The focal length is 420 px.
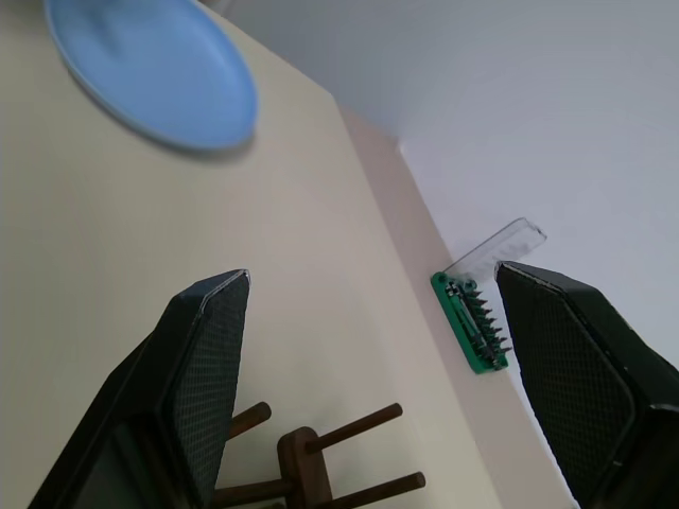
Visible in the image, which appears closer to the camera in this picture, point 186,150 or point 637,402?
point 637,402

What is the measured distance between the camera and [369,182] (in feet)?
2.12

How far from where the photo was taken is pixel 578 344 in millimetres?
69

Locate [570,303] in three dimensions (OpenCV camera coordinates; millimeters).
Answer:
(41, 9, 73)

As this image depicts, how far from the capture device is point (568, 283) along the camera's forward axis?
3.08 inches

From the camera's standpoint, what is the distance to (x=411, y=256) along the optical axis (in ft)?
2.00

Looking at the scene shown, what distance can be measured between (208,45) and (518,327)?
47.2 centimetres

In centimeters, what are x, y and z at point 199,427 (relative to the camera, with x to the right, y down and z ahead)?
(-2.2, 2.9, 6.8)

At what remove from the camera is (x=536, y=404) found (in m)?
0.09

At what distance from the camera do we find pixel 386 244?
572mm

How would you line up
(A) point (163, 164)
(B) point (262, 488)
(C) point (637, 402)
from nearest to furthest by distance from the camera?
1. (C) point (637, 402)
2. (B) point (262, 488)
3. (A) point (163, 164)

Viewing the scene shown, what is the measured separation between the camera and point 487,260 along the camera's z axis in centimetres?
64.4

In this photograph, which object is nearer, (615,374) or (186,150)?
(615,374)

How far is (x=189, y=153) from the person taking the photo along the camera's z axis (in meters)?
0.37

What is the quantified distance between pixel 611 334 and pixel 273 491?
0.23m

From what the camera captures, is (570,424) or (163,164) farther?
(163,164)

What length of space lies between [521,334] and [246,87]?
44.1 cm

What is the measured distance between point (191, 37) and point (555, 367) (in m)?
0.49

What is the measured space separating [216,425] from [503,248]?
0.63 metres

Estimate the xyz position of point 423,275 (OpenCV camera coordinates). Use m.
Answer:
(0.130, 0.033, 0.607)

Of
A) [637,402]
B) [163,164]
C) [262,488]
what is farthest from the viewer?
[163,164]

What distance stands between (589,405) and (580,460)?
0.035 ft

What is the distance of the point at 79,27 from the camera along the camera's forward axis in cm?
32.9
